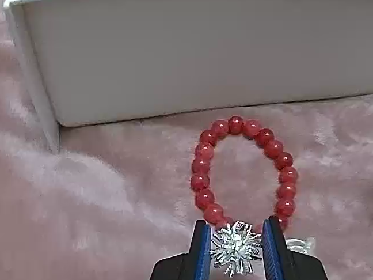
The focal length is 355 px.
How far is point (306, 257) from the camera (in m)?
0.10
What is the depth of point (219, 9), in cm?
15.7
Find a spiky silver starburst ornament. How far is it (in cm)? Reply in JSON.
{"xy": [237, 250], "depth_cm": 12.9}
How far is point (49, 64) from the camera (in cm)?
15.5
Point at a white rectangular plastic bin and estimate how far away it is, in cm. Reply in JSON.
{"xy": [228, 44], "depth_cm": 17.7}
